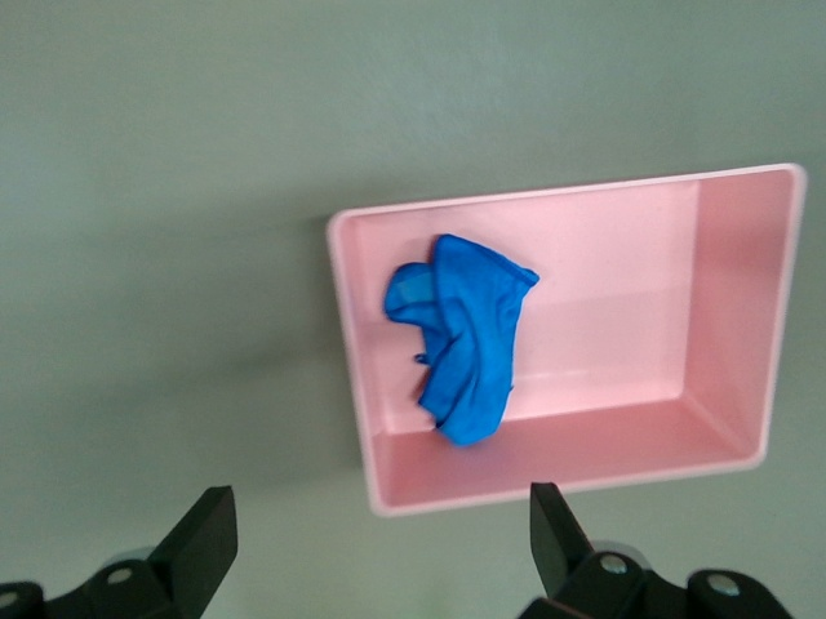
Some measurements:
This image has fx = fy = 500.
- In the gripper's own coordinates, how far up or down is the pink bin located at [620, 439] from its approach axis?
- Down: 0.089 metres
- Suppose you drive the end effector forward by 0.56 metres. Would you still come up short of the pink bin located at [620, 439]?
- No
